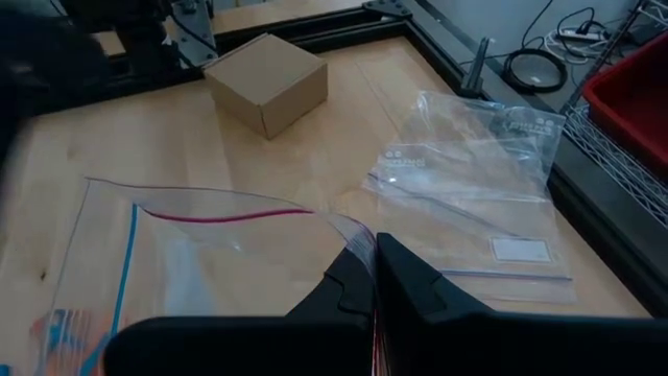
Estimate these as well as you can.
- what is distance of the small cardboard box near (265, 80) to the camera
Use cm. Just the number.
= 38.0
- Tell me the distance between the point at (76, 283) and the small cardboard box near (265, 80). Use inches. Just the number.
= 10.5
